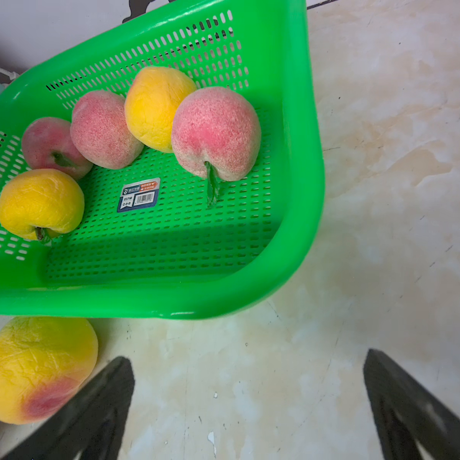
After a horizontal mirror of the image, is the pink peach at (216, 130) found to the right or left of the end yellow peach at (38, 361)?
left
After rotating the photo 90 degrees clockwise, is the pink peach at (216, 130) lower or higher than the end yellow peach at (38, 361)?
lower
Which is nearer to bumping into the top border of the picture: the end yellow peach at (38, 361) or the pink peach at (216, 130)?
the pink peach
